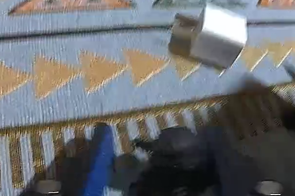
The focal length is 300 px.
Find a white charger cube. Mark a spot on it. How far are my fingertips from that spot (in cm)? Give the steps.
Where the fingertips would meet: at (155, 132), depth ≈ 13.1 cm
White charger cube: at (211, 39), depth ≈ 17.2 cm
Ahead = object depth - fingertip depth = 17.2 - 13.1 = 4.1 cm
Right of the fingertips ≈ 3.3 cm
Down from the fingertips ≈ -4.4 cm
Total distance = √(ahead² + right² + down²) = √(4.1² + 3.3² + (-4.4)²) = 6.9 cm
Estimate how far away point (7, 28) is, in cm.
16.4
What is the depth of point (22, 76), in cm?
14.6
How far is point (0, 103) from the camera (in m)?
0.133
